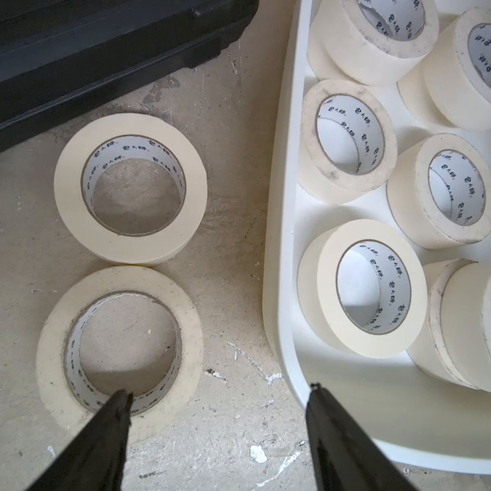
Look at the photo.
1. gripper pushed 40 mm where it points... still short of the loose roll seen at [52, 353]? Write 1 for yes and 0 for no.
1
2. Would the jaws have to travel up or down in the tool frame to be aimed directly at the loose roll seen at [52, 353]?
down
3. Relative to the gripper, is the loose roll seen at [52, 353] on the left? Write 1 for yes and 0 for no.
1
